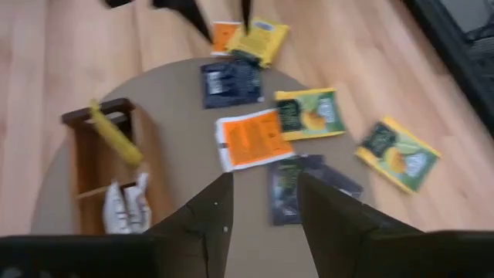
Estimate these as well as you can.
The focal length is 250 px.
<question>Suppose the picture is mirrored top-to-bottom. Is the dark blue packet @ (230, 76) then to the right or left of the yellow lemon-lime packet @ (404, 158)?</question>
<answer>Left</answer>
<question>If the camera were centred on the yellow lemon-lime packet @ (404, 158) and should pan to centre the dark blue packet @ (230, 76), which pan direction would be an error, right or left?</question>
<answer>Right</answer>
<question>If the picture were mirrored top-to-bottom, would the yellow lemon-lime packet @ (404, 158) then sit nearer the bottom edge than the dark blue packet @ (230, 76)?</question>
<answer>No</answer>
